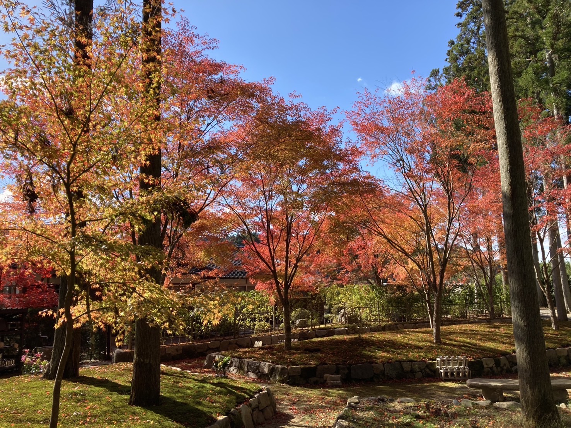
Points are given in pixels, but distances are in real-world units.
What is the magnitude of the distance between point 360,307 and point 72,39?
15.9 meters

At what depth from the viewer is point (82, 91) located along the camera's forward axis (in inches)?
148

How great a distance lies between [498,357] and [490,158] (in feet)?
23.7

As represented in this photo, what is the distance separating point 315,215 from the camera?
37.8 ft

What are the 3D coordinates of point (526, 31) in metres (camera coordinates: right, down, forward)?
(12.31, -9.36, 19.17)

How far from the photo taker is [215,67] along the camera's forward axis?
8477mm

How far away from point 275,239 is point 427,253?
5182 mm

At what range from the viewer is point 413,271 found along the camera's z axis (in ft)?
55.2

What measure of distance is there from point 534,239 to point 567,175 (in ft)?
11.1

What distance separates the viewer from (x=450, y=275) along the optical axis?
59.2 ft

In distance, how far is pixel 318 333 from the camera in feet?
49.1

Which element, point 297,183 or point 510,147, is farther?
point 297,183

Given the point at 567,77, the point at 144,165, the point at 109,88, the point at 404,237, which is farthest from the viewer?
the point at 567,77

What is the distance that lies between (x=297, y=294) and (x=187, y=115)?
1154cm

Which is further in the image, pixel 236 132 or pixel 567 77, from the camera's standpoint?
pixel 567 77

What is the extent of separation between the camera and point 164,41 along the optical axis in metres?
8.09

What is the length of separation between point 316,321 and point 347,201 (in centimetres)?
824

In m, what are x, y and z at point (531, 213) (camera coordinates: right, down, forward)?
(8.95, -0.02, 13.64)

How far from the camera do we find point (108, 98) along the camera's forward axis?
3.91m

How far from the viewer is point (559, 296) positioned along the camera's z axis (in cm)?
1619

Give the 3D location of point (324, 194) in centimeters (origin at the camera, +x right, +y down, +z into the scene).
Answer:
(114, -58, 1085)

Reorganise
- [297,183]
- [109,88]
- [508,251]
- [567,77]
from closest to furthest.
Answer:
[109,88] < [508,251] < [297,183] < [567,77]

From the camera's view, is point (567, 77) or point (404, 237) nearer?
point (404, 237)
